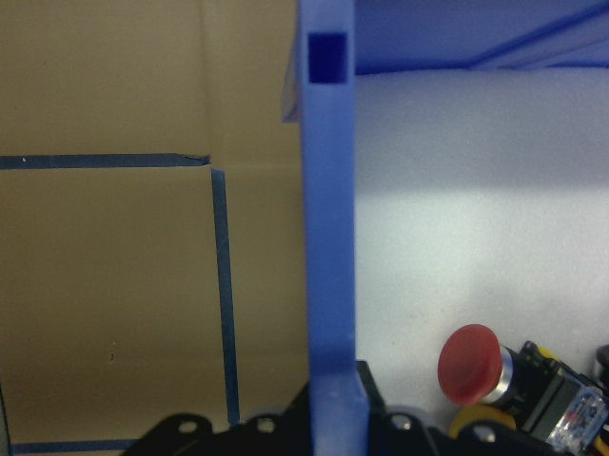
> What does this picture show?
A close view from a robot or gripper camera of a blue plastic bin's edge, with a brown surface marked with dark tape on the left and a red-topped button part in the bin on the right.
> the depth at the red button at (468, 361) (mm)?
310 millimetres from the camera.
> How far away does pixel (577, 385) sit from the point where this was shot (mm)?
272 millimetres from the camera.
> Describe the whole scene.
The blue rim of a bin runs down the middle of the view, with a brown surface marked by strips of dark blue tape to its left. On the right is the bin's pale interior, with a red mushroom-shaped button attached to a black and yellow part in the lower corner. Dark parts with what look like screws, probably the gripper, show along the bottom edge.
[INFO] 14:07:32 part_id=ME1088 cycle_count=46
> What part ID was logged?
ME1088
> Determine whether pixel (559, 100) or pixel (344, 354) is closer to the camera.
Pixel (344, 354), by the look of it.
